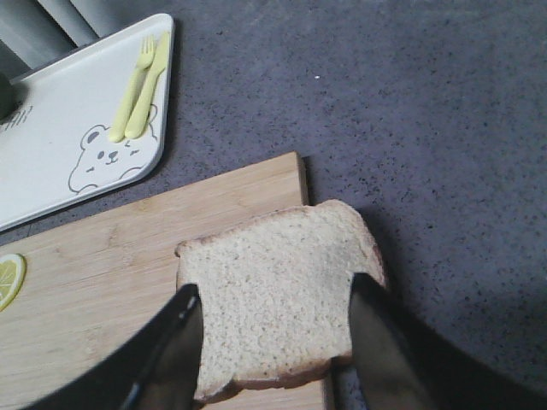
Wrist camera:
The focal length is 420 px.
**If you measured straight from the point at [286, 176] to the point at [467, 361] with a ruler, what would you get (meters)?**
0.255

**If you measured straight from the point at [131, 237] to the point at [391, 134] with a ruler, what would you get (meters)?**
0.228

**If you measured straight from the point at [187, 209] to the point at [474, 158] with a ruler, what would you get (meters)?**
0.218

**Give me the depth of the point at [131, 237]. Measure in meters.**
0.357

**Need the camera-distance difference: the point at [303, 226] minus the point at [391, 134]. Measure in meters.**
-0.049

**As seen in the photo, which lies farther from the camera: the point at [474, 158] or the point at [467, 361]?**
point at [474, 158]

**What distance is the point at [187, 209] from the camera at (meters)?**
0.347

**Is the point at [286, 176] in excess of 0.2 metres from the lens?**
yes

